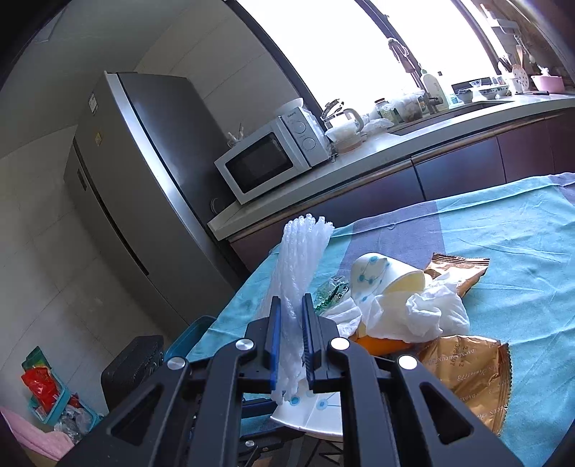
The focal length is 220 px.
does the tall steel fridge at pixel x=144, y=187 sit closer to the lens than the teal bin at pixel x=191, y=338 does -> no
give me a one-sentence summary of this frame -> A tilted view of a kitchen with a fridge, microwave and counter behind a blue-covered table holding a pile of crumpled wrappers and other items, with a black gripper in the foreground.
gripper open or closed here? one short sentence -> The gripper is at least partly open, with a gap between its black fingers.
How much deeper does the surface at x=173, y=233 sit in the image than the surface at x=311, y=355? -> Around 71.3 cm, I think.
For this image, is the white microwave at pixel x=275, y=158 less than 100 cm away from the camera? -> yes
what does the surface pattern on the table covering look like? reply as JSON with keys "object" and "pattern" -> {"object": "table covering", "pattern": "mottled light and darker blue patches"}
Which is farther away in this picture, the surface at x=438, y=263 or the kitchen counter at pixel x=359, y=158? -> The kitchen counter at pixel x=359, y=158 is further.
